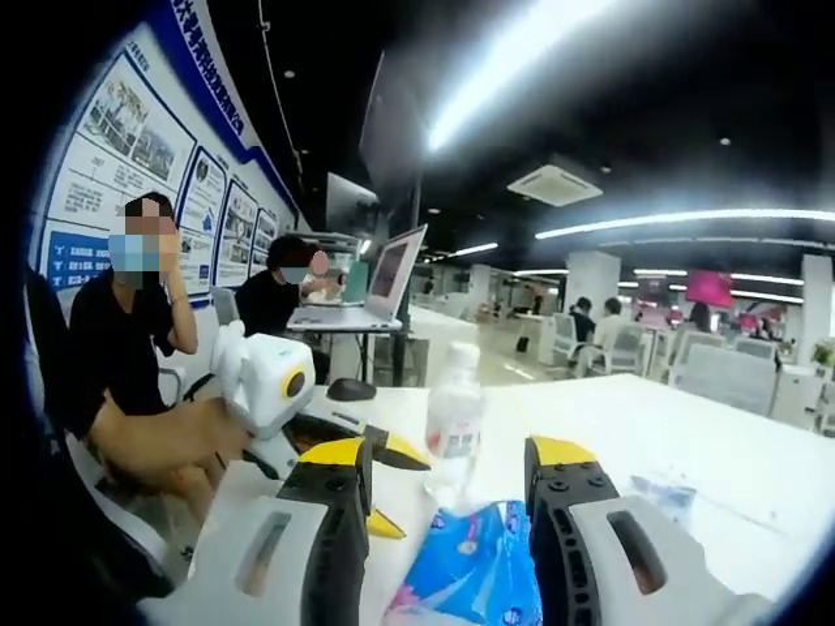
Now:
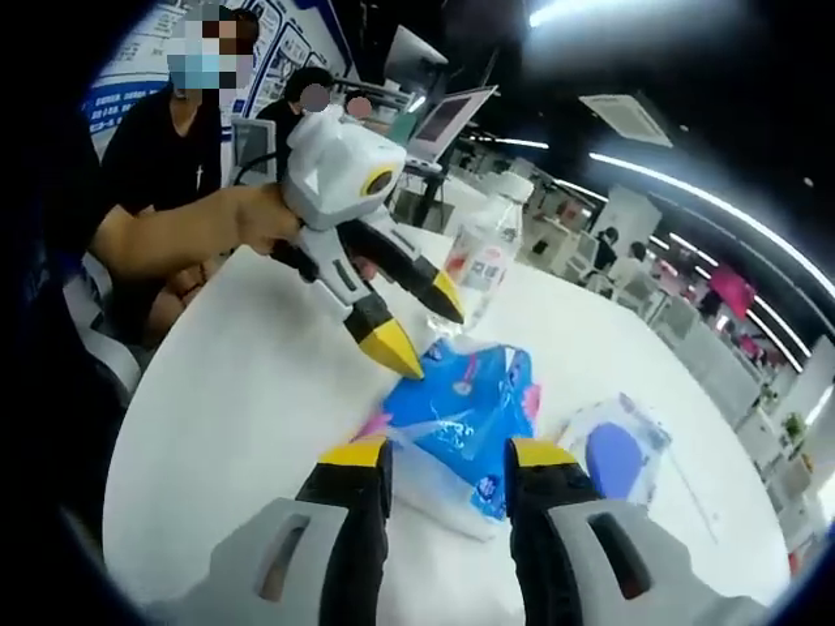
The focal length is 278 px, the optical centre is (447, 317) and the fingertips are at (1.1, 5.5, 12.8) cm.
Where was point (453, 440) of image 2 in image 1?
[470, 594]
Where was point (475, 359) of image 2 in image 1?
[476, 519]
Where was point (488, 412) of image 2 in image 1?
[492, 565]
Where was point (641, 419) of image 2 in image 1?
[658, 490]
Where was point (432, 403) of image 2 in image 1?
[448, 568]
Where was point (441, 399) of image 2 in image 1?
[451, 561]
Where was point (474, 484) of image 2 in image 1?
[493, 619]
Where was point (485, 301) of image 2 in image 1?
[472, 459]
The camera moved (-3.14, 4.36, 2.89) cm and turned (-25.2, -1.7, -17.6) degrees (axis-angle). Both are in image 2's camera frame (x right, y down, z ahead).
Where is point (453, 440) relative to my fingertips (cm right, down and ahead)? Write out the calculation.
Match in image 1: (470, 594)
Lens distortion: too large to triangulate
Estimated depth ≈ 13.9 cm
Right of the camera ≈ 0.3 cm
Down from the camera ≈ 6.6 cm
Offset = (right, down, depth) − fingertips = (0.3, 6.6, 13.9) − (1.1, 5.5, 12.8) = (-0.8, 1.1, 1.1) cm
Would the fingertips close on that exact spot? maybe
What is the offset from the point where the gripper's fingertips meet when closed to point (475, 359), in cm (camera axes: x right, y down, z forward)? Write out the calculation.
Match in image 1: (476, 519)
Lens distortion: too large to triangulate
Estimated depth ≈ 21.7 cm
Right of the camera = (x − centre x) × depth ÷ focal length = (475 − 447) × 21.7 ÷ 278 = 2.2 cm
Down from the camera = (y − centre y) × depth ÷ focal length = (359 − 317) × 21.7 ÷ 278 = 3.3 cm
Offset = (right, down, depth) − fingertips = (2.2, 3.3, 21.7) − (1.1, 5.5, 12.8) = (1.1, -2.2, 8.9) cm
Would the fingertips close on that exact spot? no
